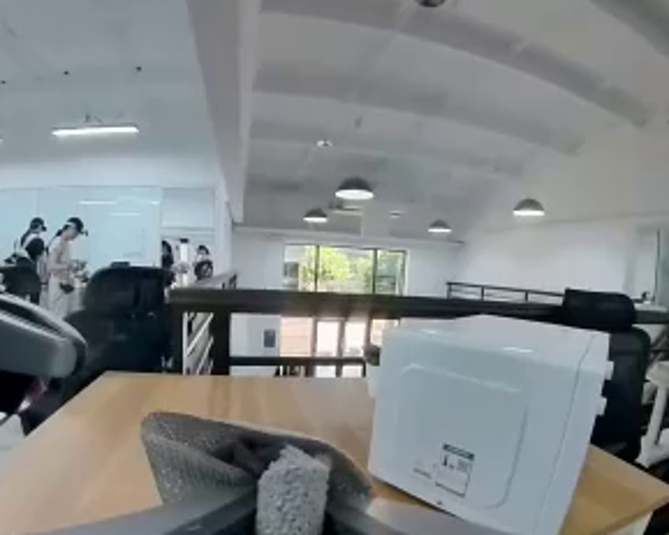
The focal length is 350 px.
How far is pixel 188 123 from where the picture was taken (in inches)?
199.50

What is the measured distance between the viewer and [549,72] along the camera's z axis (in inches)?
149.61

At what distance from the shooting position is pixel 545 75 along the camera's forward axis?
12.570 ft

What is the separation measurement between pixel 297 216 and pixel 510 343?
615.2cm

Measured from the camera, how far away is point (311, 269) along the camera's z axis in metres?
6.335

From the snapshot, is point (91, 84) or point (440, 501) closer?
point (440, 501)

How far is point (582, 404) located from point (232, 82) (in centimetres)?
217.2

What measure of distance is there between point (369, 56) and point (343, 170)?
2.500 metres

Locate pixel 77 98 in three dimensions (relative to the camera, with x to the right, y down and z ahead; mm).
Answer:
(-3685, -2626, 4207)

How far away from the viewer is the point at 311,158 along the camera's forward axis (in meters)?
6.117

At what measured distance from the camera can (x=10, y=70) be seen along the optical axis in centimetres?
322.9

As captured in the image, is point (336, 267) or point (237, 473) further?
point (336, 267)

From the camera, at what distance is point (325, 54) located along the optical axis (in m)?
3.947

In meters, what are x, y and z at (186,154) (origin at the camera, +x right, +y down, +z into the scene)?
(-2.371, -1.903, 5.354)

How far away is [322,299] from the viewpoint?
3.968ft

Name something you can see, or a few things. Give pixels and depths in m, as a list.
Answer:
- cloth [232, 466]: 0.098 m

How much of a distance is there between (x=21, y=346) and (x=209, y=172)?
597.9cm

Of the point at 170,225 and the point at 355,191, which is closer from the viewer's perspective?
the point at 355,191
